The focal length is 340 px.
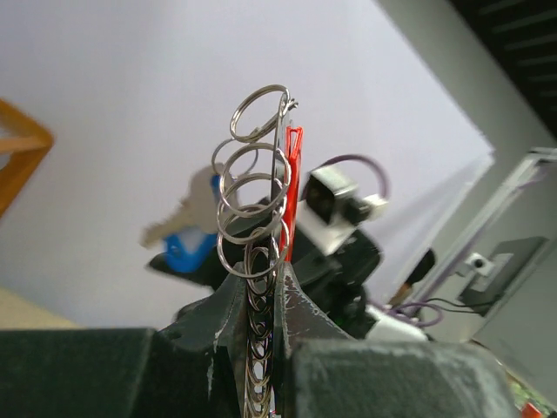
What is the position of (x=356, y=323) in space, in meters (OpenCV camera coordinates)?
(0.085, 0.128, 0.389)

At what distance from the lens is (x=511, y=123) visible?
99.01 inches

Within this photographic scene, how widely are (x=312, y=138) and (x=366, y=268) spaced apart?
44.9 cm

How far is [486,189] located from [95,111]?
8.982ft

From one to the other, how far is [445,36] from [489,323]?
2299 mm

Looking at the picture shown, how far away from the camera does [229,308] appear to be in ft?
0.300

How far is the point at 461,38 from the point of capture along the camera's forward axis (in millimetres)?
2258

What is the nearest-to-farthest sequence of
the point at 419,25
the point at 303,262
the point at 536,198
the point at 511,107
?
the point at 303,262, the point at 419,25, the point at 511,107, the point at 536,198

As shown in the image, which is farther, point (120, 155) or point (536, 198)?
point (536, 198)

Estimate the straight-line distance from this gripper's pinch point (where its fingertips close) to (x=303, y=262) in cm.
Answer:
12.4

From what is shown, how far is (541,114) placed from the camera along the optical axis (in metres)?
2.523

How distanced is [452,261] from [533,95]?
232.0cm

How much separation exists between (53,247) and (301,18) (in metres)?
0.682

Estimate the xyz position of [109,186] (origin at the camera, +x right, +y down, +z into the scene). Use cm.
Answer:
(-34.5, -5.0, 66.9)

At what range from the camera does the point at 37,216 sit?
65.7 centimetres

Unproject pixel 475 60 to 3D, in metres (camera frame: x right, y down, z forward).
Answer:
(1.336, -1.049, 2.320)

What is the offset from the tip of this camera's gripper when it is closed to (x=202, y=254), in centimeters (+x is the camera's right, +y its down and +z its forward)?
(-5.7, 1.0, 12.7)

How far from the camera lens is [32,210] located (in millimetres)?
652

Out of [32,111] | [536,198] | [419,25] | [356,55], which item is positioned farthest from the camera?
[536,198]

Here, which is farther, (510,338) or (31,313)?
(510,338)

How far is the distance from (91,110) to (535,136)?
3069 millimetres

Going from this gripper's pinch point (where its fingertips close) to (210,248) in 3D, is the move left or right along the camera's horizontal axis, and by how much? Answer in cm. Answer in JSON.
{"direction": "left", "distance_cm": 5.1}

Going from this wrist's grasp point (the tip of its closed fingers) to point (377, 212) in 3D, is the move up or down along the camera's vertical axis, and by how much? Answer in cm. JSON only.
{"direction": "up", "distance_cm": 2.4}

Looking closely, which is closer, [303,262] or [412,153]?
[303,262]

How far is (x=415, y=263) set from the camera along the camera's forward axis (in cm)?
95.0

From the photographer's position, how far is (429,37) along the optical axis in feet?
7.236

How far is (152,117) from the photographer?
656mm
